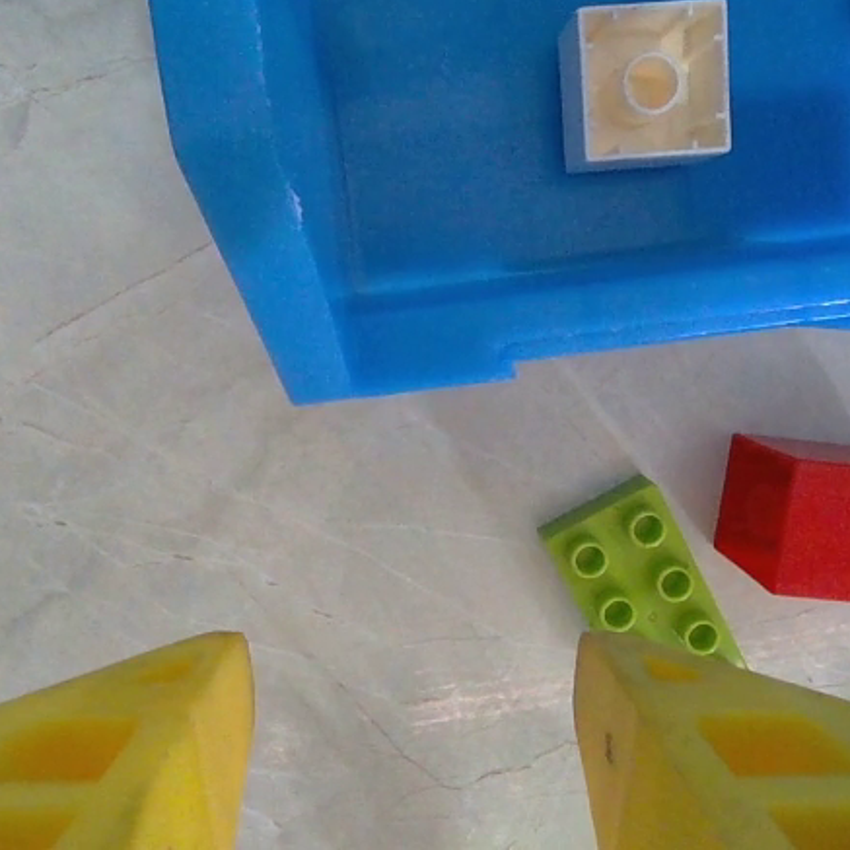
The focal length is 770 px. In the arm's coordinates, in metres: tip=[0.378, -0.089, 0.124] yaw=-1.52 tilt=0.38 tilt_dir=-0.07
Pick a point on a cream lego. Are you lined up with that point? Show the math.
Cream lego: pixel (646, 86)
Spot straight below the gripper: (391, 490)
Gap right in the picture ≈ 0.054 m
Gap up in the picture ≈ 0.093 m
Picture right, in the arm's axes = (cos(yaw), sin(yaw)) = (cos(-1.52), sin(-1.52)) = (0.051, -0.999)
Picture up, in the arm's axes = (-sin(yaw), cos(yaw)) = (0.999, 0.051)
Move = gap right * picture right + gap up * picture up = 0.054 * (0.051, -0.999) + 0.093 * (0.999, 0.051) = (0.096, -0.049) m
Goal = tip + move = (0.378, -0.089) + (0.096, -0.049) = (0.474, -0.138) m
Distance to move = sqrt(0.096^2 + (-0.049)^2) = 0.108 m
Lined up (within 0.02 m)? 0.108 >= 0.02, so no
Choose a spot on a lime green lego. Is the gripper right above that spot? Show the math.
Lime green lego: pixel (642, 561)
Spot straight below the gripper: (391, 490)
Gap right in the picture ≈ 0.062 m
Gap up in the picture ≈ -0.016 m
Picture right, in the arm's axes = (cos(yaw), sin(yaw)) = (cos(-1.52), sin(-1.52)) = (0.051, -0.999)
Picture up, in the arm's axes = (-sin(yaw), cos(yaw)) = (0.999, 0.051)
Move = gap right * picture right + gap up * picture up = 0.062 * (0.051, -0.999) + (-0.016) * (0.999, 0.051) = (-0.013, -0.063) m
Goal = tip + move = (0.378, -0.089) + (-0.013, -0.063) = (0.365, -0.152) m
Distance to move = sqrt((-0.013)^2 + (-0.063)^2) = 0.064 m
Lined up (within 0.02 m)? 0.064 >= 0.02, so no
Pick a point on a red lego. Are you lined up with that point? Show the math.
Red lego: pixel (837, 522)
Spot straight below the gripper: (391, 490)
Gap right in the picture ≈ 0.098 m
Gap up in the picture ≈ -0.002 m
Picture right, in the arm's axes = (cos(yaw), sin(yaw)) = (cos(-1.52), sin(-1.52)) = (0.051, -0.999)
Picture up, in the arm's axes = (-sin(yaw), cos(yaw)) = (0.999, 0.051)
Move = gap right * picture right + gap up * picture up = 0.098 * (0.051, -0.999) + (-0.002) * (0.999, 0.051) = (0.003, -0.098) m
Goal = tip + move = (0.378, -0.089) + (0.003, -0.098) = (0.381, -0.187) m
Distance to move = sqrt(0.003^2 + (-0.098)^2) = 0.098 m
Lined up (within 0.02 m)? 0.098 >= 0.02, so no
